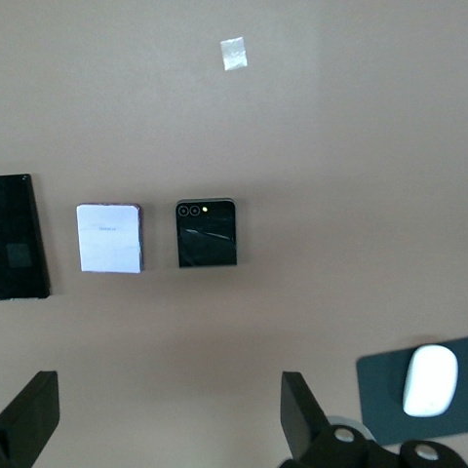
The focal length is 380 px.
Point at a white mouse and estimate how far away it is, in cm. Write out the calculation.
Position in the image: (430, 378)
Opposite edges: (407, 377), (456, 387)
Apparent size = √((456 − 407)² + (387 − 377)²) = 50 px
True size ≈ 6.6 cm
Distance from the camera = focal length × true size ÷ apparent size = 380 × 6.6 ÷ 50 = 50.2 cm
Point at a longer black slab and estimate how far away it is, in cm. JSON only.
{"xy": [10, 237], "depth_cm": 46.1}
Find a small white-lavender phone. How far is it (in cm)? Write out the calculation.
Position in the image: (109, 237)
Opposite edges: (109, 204), (109, 272)
Apparent size = 272 − 204 = 68 px
True size ≈ 8.5 cm
Distance from the camera = focal length × true size ÷ apparent size = 380 × 8.5 ÷ 68 = 47.5 cm
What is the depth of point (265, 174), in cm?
44.5
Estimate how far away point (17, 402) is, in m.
0.12
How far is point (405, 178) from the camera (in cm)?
44.5
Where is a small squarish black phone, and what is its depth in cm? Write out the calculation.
Position in the image: (208, 235)
Opposite edges: (205, 200), (207, 266)
Apparent size = √((207 − 205)² + (266 − 200)²) = 66 px
True size ≈ 8.3 cm
Distance from the camera = focal length × true size ÷ apparent size = 380 × 8.3 ÷ 66 = 47.8 cm
